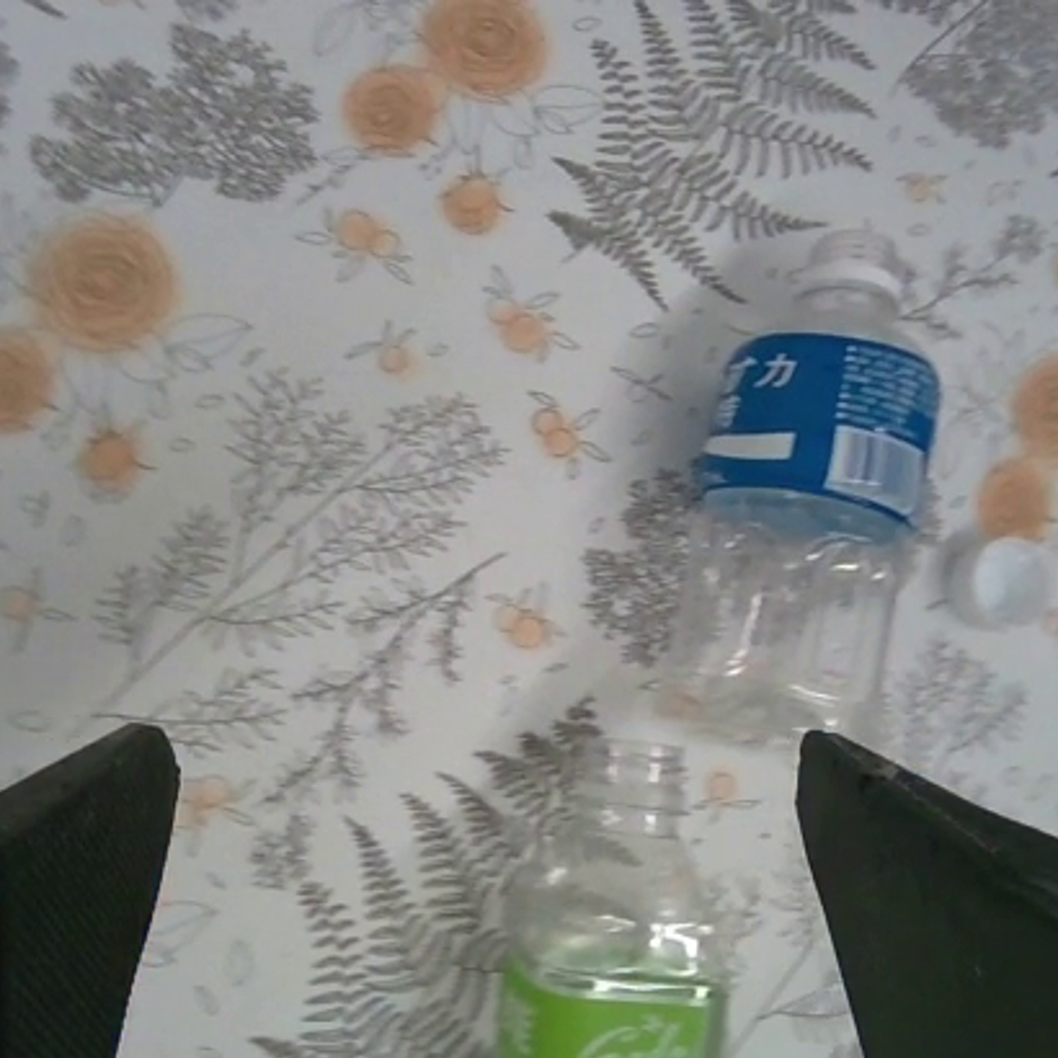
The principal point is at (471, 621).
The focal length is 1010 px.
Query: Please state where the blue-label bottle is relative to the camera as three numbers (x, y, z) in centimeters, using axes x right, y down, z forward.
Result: (9.2, -4.9, 27.4)
